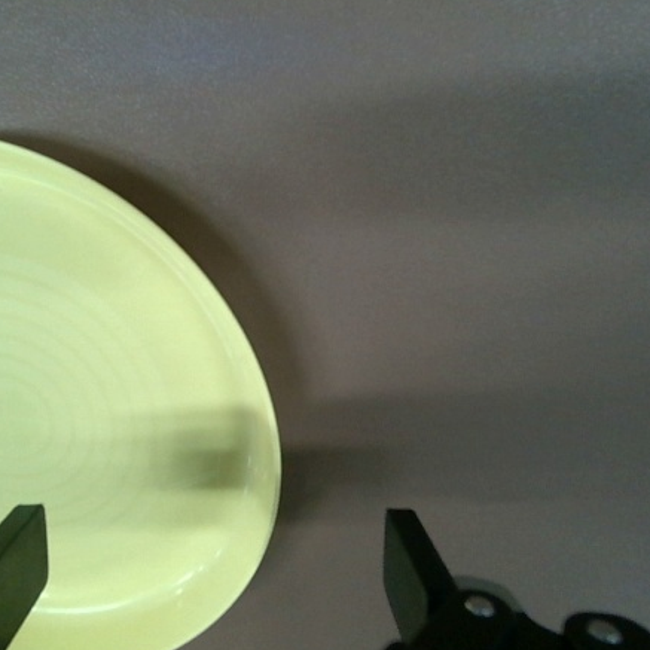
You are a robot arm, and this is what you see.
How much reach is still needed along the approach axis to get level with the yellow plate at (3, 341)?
Roughly 1.6 cm ahead of the tips.

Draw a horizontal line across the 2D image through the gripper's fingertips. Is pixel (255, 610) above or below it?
Pixel (255, 610) appears below the gripper's fingertips in the 2D image.

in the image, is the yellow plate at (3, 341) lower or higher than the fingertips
In the image, the yellow plate at (3, 341) appears higher than the fingertips.

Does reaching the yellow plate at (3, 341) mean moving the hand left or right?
That's left.

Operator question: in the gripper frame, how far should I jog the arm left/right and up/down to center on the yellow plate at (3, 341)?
It's 6.6 cm left and 5.0 cm up in the gripper's frame.

